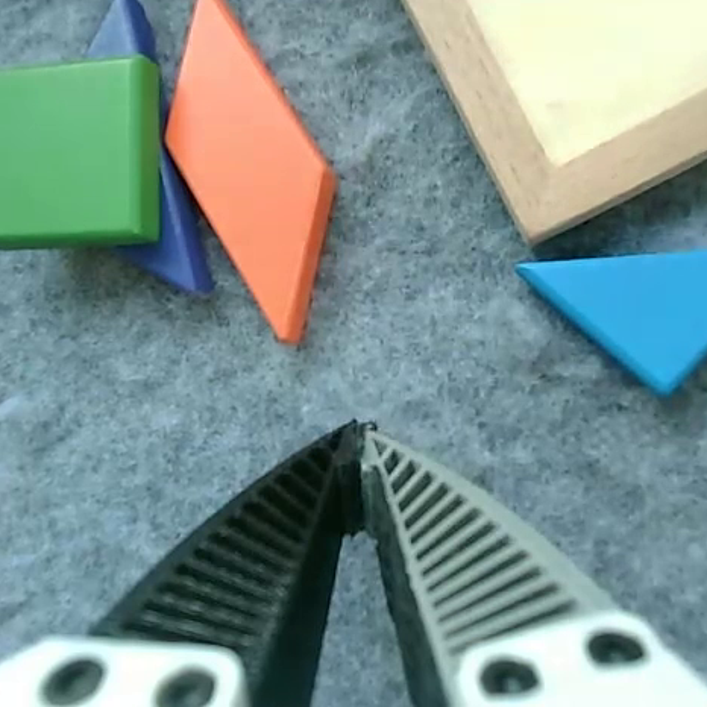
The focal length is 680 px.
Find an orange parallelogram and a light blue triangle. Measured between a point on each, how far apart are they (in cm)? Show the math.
Orange parallelogram: pixel (249, 160), depth ~ 12.9 cm
Light blue triangle: pixel (665, 298), depth ~ 11.3 cm
Offset across the image ~ 7.7 cm
Depth offset = 12.9 - 11.3 = 1.6 cm
Straight-line distance = sqrt(offset across the image**2 + depth offset**2) = sqrt(7.7**2 + 1.6**2) = 7.9 cm
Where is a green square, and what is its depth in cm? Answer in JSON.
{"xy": [69, 150], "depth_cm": 12.8}
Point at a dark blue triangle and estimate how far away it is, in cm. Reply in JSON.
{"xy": [173, 223], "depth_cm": 13.2}
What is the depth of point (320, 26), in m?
0.136
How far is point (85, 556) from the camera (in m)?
0.140
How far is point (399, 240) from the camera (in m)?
0.131
